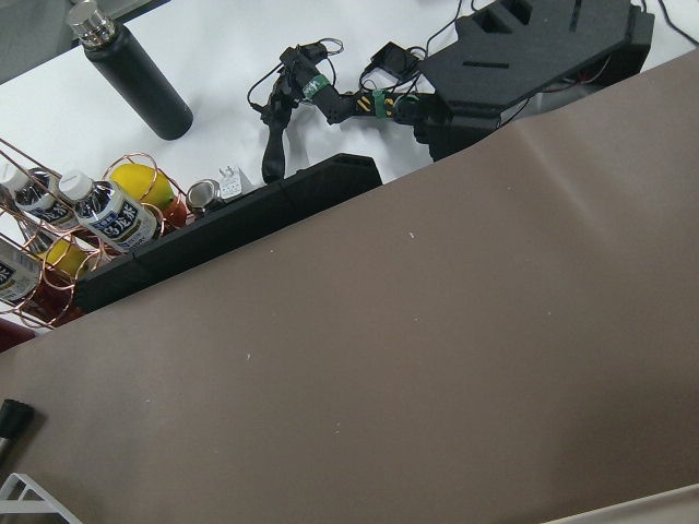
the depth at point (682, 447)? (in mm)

408mm

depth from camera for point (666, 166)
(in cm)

50.6cm

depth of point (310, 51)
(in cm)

71.3cm

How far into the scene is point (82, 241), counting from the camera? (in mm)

756mm

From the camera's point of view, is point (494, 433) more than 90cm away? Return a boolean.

false

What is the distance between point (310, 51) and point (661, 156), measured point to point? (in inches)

18.2in

